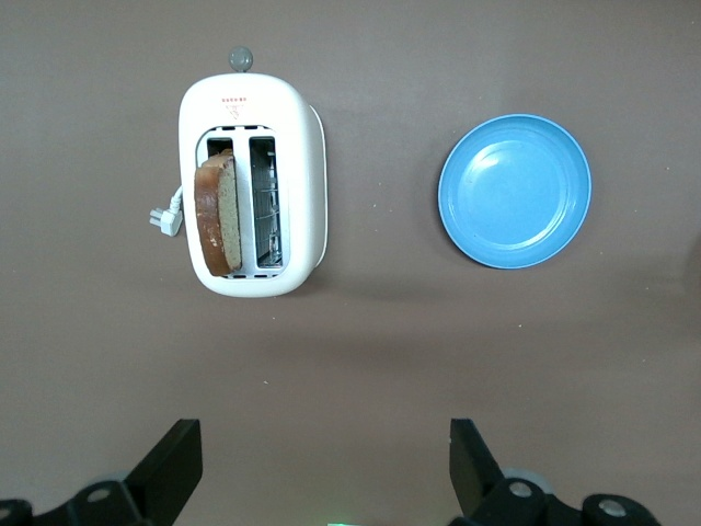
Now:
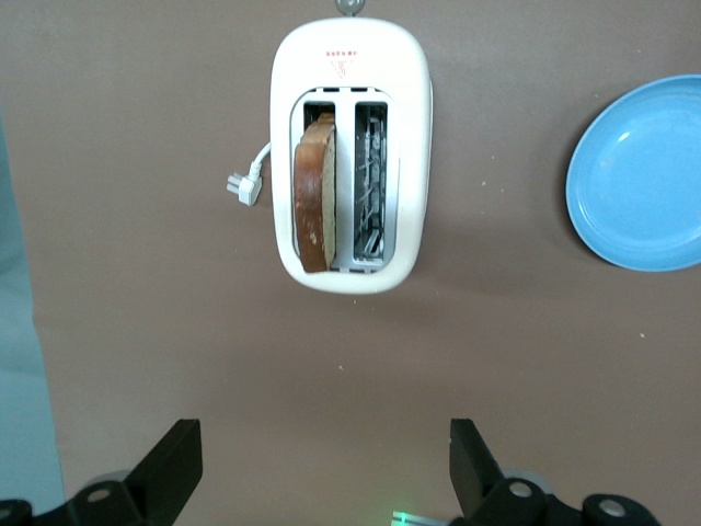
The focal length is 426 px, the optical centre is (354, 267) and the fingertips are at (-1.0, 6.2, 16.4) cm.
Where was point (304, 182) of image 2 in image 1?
[203, 196]
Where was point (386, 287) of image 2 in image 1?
[287, 288]
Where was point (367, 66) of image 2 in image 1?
[256, 109]
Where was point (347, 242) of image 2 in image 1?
[250, 252]
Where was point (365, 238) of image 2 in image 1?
[274, 255]
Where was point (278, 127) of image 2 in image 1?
[186, 160]
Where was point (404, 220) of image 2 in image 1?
[296, 230]
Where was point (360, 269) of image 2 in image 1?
[263, 274]
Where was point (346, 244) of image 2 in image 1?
[250, 254]
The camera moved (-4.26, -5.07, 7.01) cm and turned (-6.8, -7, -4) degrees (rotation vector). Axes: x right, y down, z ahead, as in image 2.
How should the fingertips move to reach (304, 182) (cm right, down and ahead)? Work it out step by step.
In image 1: (203, 196)
Lens distortion: small
Corrected for the turn = (203, 196) rotated by (6.8, 7, 4) degrees = (263, 138)
Disparity in y = 138 - 182 = -44 px
Pixels from centre = 138 - 267 = -129 px
Depth = (focal length * move down - pixels from centre * move ahead) / disparity = (426 * (-5.07) - (-129) * 7.01) / (-44) = (-2159.82 - (-904.29)) / (-44) = -1255.53 / (-44) = 28.5 cm
Right of the camera = (x - centre x) * depth / focal length = (304 - 354) * 28.5 / 426 = -3.3 cm
Down from the camera = (y - centre y) * depth / focal length = (182 - 267) * 28.5 / 426 = -5.7 cm
Offset = (right, down, depth) - fingertips = (-3.3, -5.7, 28.5) - (-1.0, 6.2, 16.4) = (-2.3, -11.9, 12.1) cm
Is that point where the fingertips would close? no
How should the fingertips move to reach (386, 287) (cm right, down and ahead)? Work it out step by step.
In image 1: (287, 288)
Lens distortion: small
Corrected for the turn = (287, 288) rotated by (6.8, 7, 4) degrees = (340, 235)
Disparity in y = 235 - 287 = -52 px
Pixels from centre = 235 - 267 = -32 px
Depth = (focal length * move down - pixels from centre * move ahead) / disparity = (426 * (-5.07) - (-32) * 7.01) / (-52) = (-2159.82 - (-224.32)) / (-52) = -1935.5 / (-52) = 37.2 cm
Right of the camera = (x - centre x) * depth / focal length = (386 - 354) * 37.2 / 426 = 2.8 cm
Down from the camera = (y - centre y) * depth / focal length = (287 - 267) * 37.2 / 426 = 1.7 cm
Offset = (right, down, depth) - fingertips = (2.8, 1.7, 37.2) - (-1.0, 6.2, 16.4) = (3.8, -4.5, 20.8) cm
Is that point where the fingertips would close? no
